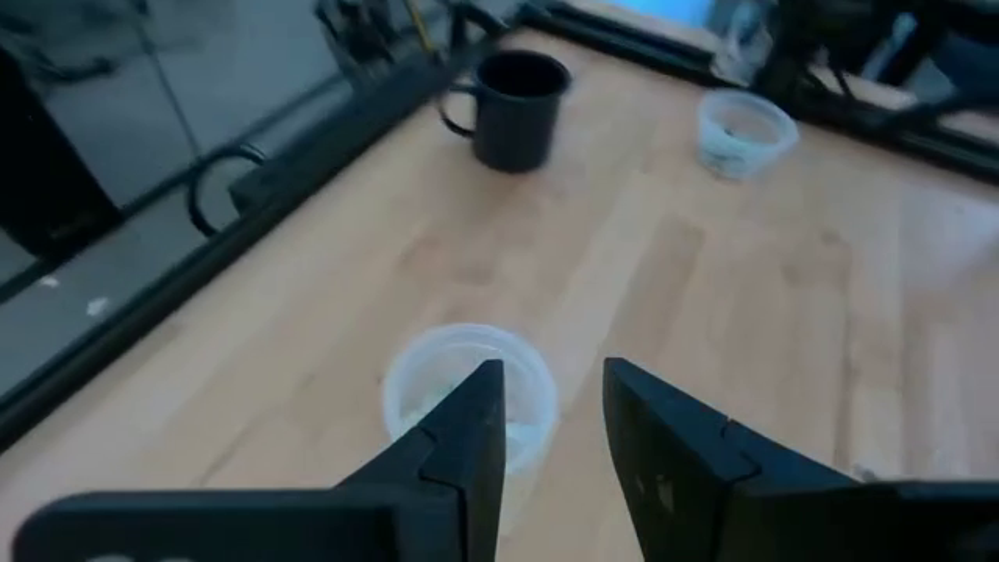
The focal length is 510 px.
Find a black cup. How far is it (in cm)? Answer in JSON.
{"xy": [522, 80], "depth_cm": 53.4}
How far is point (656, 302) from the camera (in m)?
0.441
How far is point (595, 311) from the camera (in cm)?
42.8
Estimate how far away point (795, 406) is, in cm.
38.7
